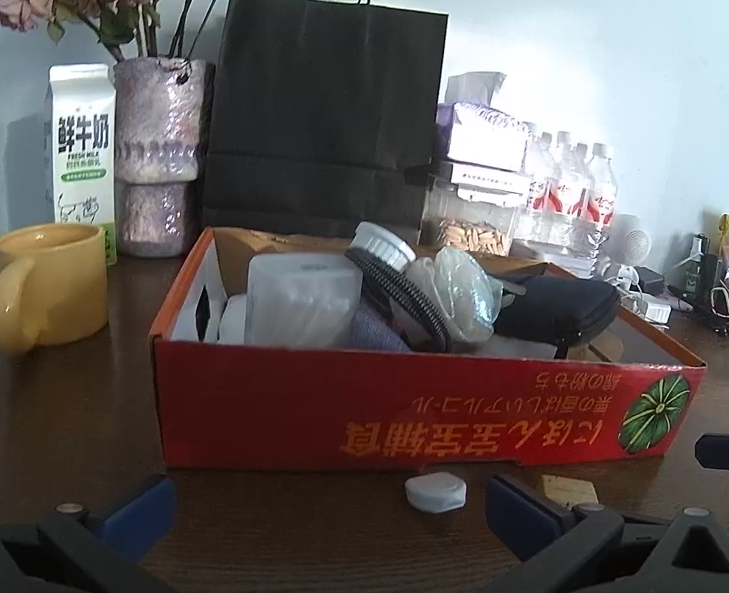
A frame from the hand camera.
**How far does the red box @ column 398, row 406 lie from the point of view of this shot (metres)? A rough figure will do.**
approx. 0.22 meters

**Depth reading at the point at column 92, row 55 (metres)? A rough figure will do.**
approx. 0.55 meters

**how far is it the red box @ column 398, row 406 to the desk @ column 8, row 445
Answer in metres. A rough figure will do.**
approx. 0.21 meters

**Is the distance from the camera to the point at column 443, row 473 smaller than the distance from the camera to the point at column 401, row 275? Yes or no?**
yes

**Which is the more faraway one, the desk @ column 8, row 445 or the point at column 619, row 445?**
the point at column 619, row 445

